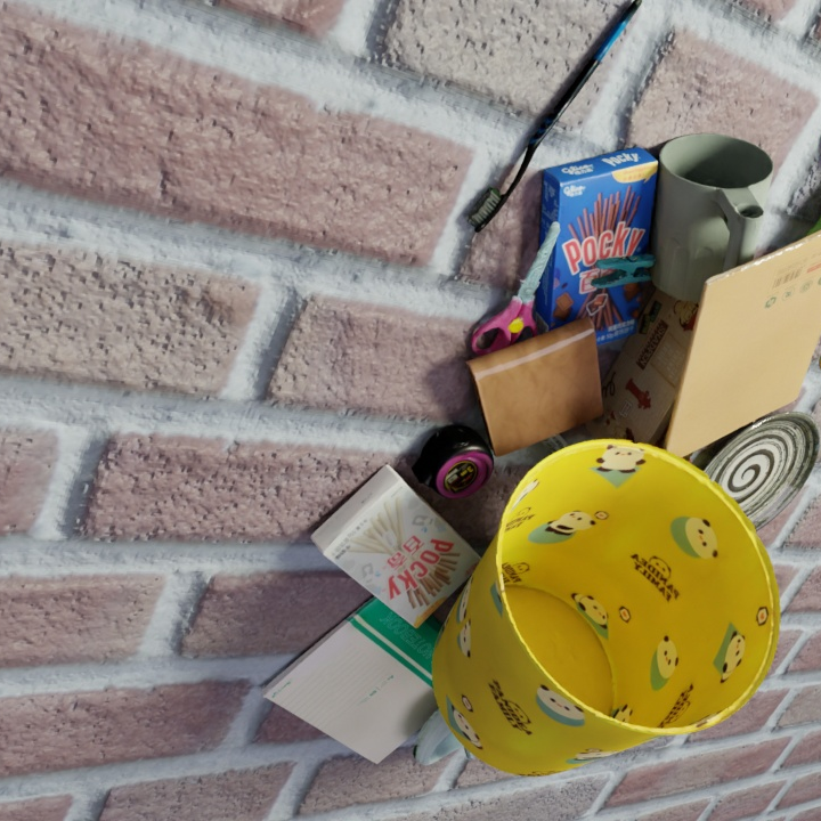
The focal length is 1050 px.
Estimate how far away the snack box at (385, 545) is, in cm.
87.4
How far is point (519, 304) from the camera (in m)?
0.768
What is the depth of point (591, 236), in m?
0.784
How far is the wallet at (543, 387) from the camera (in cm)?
82.7
